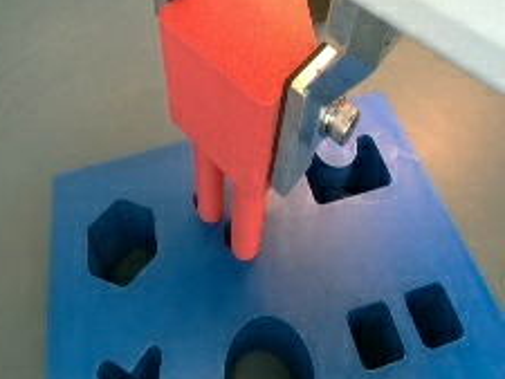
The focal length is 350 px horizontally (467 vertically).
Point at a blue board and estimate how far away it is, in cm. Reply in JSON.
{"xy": [389, 330], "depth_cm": 18.2}
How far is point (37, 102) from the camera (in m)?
0.32
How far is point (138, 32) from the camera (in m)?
0.36
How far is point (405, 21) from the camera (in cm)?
6.8
